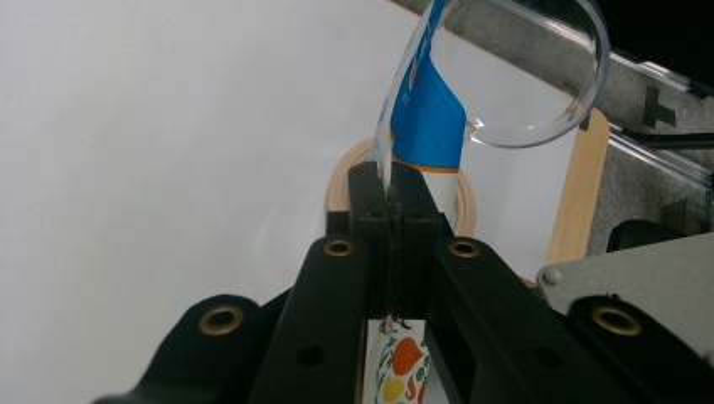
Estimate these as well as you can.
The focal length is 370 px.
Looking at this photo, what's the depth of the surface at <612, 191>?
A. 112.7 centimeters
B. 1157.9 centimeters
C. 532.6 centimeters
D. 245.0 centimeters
A
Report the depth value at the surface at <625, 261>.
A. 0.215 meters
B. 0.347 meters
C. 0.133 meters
C
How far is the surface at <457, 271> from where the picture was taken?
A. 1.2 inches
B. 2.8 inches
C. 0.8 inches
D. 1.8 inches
B
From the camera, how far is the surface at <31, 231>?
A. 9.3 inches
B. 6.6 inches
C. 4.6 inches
A
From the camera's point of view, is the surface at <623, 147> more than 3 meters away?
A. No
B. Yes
A
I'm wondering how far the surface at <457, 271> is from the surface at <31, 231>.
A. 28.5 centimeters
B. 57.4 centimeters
A
